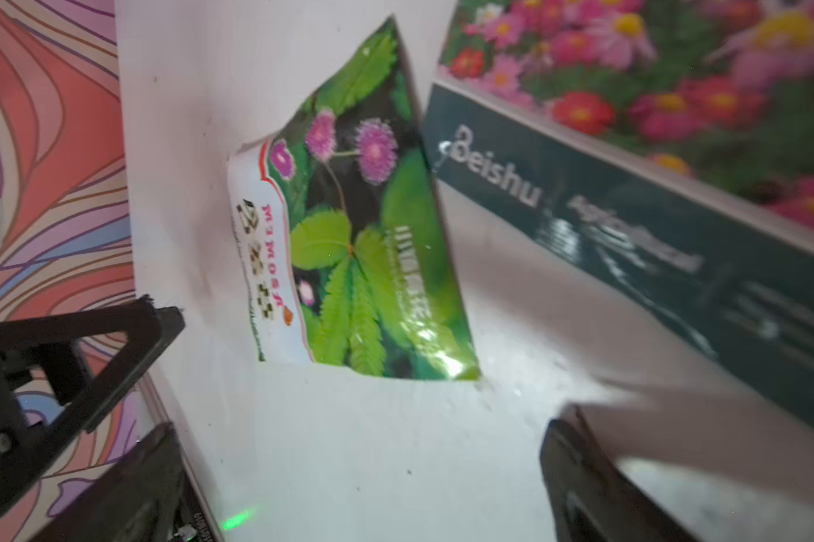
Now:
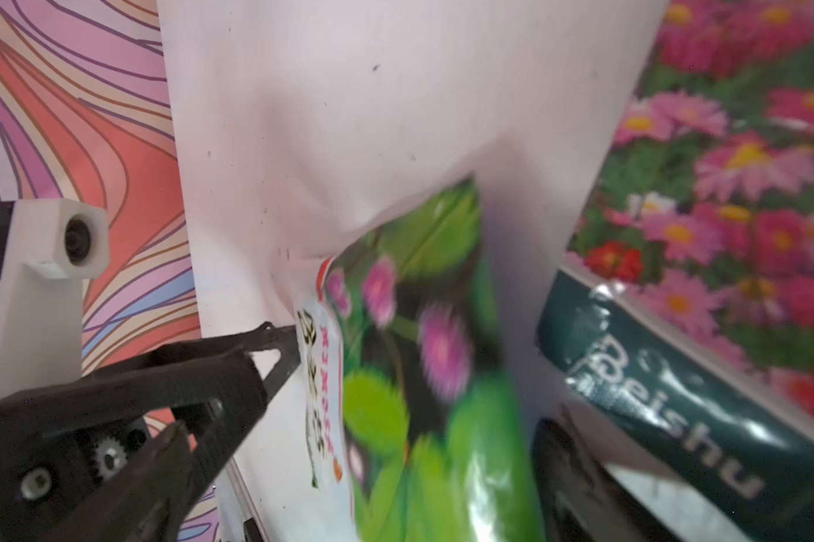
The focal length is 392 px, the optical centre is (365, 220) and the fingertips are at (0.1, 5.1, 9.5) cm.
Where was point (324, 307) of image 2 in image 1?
[268, 182]
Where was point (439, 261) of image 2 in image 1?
[369, 86]
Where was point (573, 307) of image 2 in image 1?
[441, 109]
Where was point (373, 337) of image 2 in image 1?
[315, 180]
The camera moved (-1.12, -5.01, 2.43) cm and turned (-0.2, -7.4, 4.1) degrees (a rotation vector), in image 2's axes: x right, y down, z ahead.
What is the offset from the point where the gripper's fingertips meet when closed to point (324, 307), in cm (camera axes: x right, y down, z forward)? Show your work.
Match in image 1: (268, 182)
Lens distortion: small
Corrected for the turn = (268, 182) rotated by (0.2, 7.4, -4.1) degrees = (318, 187)
Parallax in y = 187 - 307 = -120 px
Pixels from centre = 187 - 220 = -33 px
Depth = (focal length × move down - pixels from centre × move ahead) / parallax = (392 × (-5.01) - (-33) × 2.43) / (-120) = (-1963.92 - (-80.19)) / (-120) = -1883.73 / (-120) = 15.7 cm
Right of the camera ≈ -1.6 cm
Down from the camera ≈ 3.3 cm
Offset = (right, down, depth) - fingertips = (-1.6, 3.3, 15.7) - (0.1, 5.1, 9.5) = (-1.7, -1.8, 6.2) cm
If I closed now, would that point be between the fingertips? no
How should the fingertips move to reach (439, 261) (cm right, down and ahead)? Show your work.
Match in image 1: (369, 86)
Lens distortion: small
Corrected for the turn = (369, 86) rotated by (0.2, 7.4, -4.1) degrees = (410, 82)
Parallax in y = 82 - 261 = -179 px
Pixels from centre = 82 - 220 = -138 px
Depth = (focal length × move down - pixels from centre × move ahead) / parallax = (392 × (-5.01) - (-138) × 2.43) / (-179) = (-1963.92 - (-335.34)) / (-179) = -1628.58 / (-179) = 9.1 cm
Right of the camera = (x - centre x) × depth / focal length = (439 - 365) × 9.1 / 392 = 1.7 cm
Down from the camera = (y - centre y) × depth / focal length = (261 - 220) × 9.1 / 392 = 1.0 cm
Offset = (right, down, depth) - fingertips = (1.7, 1.0, 9.1) - (0.1, 5.1, 9.5) = (1.6, -4.1, -0.4) cm
If I closed now, would that point be between the fingertips? no
